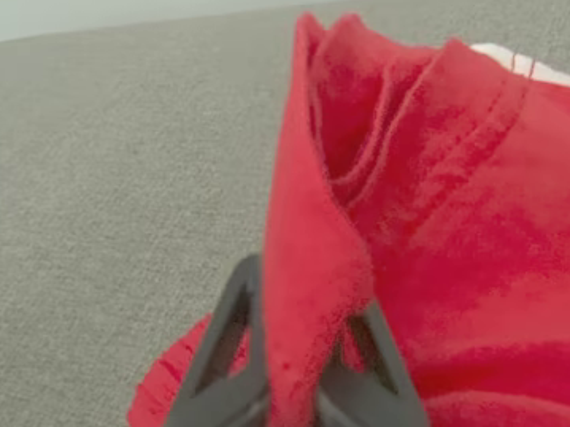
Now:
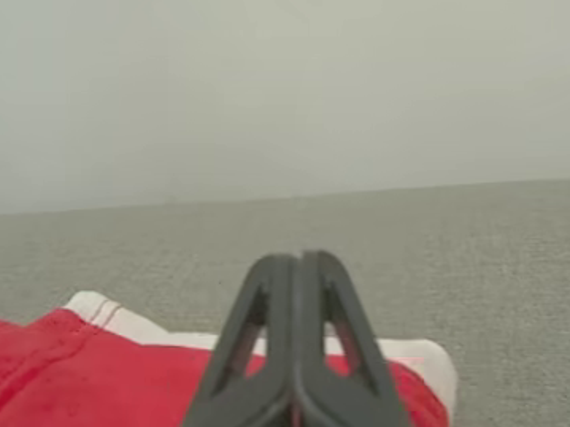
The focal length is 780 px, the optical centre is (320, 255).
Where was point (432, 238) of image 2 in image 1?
out of view
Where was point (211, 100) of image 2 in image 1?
out of view
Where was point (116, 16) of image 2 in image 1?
out of view
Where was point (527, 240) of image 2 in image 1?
out of view
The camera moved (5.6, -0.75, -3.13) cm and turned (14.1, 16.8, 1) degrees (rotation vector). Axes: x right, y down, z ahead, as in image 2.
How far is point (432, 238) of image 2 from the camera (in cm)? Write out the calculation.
In image 1: out of view, so can't triangulate
Depth ≈ 37.2 cm
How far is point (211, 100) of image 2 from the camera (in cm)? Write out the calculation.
In image 1: out of view, so can't triangulate
Depth ≈ 59.0 cm
